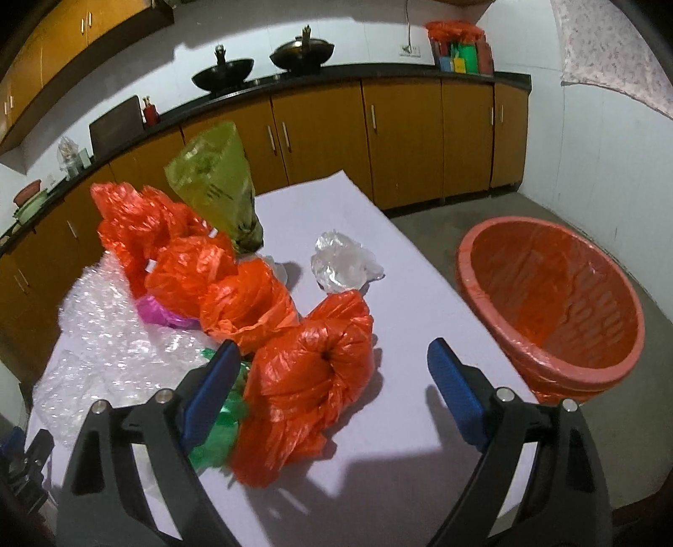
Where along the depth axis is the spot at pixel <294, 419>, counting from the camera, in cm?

11.3 cm.

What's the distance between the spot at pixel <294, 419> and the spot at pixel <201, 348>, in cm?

10.7 cm.

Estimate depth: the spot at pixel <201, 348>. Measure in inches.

7.0 in.

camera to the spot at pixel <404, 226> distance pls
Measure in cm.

120.9 cm.

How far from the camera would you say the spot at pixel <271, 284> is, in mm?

169 mm.

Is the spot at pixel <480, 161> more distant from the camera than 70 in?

No.

